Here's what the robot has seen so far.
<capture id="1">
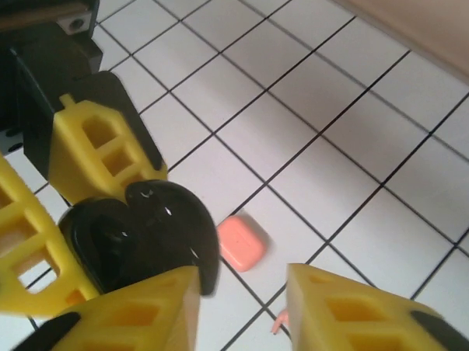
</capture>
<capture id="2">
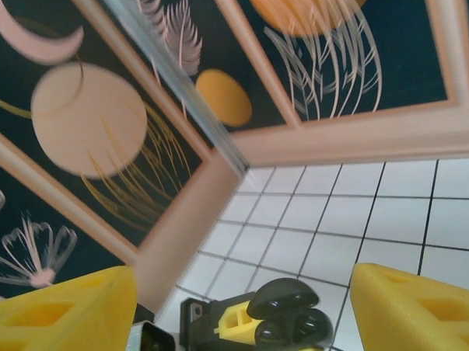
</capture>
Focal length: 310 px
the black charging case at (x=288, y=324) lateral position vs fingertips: 3.0 cm right.
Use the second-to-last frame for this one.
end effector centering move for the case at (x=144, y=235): 3.3 cm left / 0.7 cm up.
